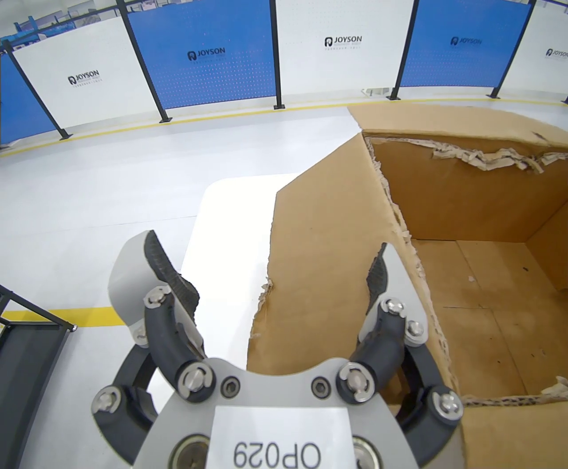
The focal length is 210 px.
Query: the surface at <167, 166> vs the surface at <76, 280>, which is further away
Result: The surface at <167, 166>
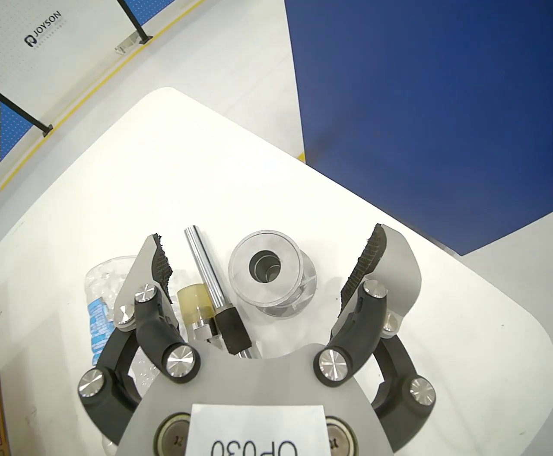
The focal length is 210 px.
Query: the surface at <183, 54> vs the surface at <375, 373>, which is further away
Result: The surface at <183, 54>
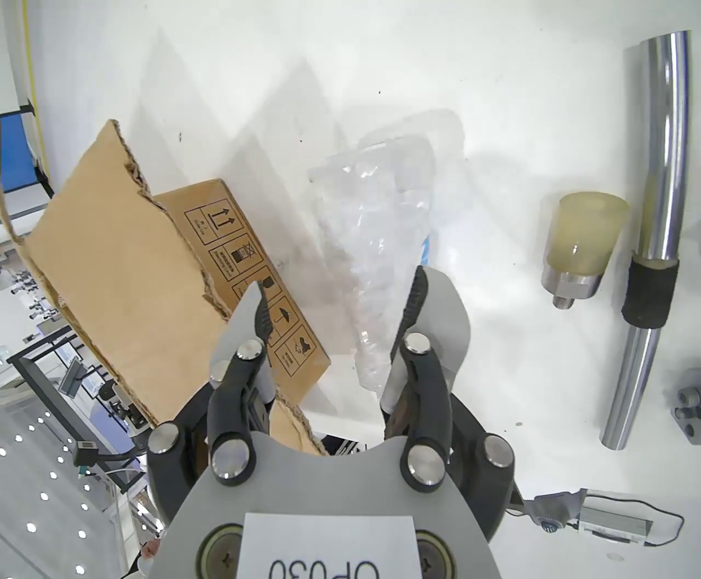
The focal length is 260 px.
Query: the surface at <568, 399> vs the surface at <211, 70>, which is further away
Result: The surface at <211, 70>
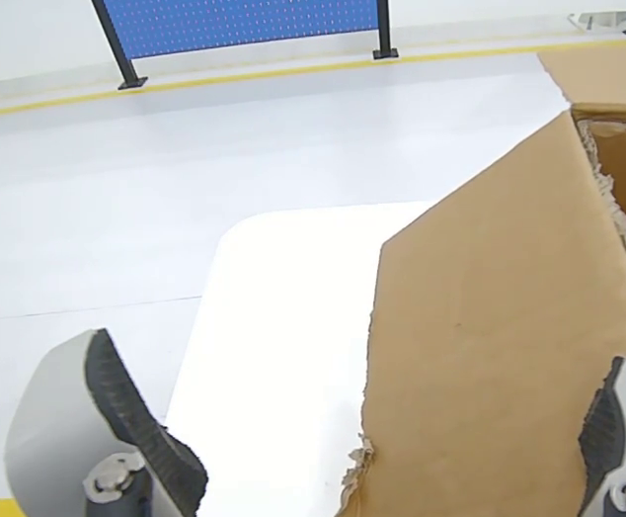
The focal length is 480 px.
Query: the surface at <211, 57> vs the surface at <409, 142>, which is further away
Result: The surface at <211, 57>
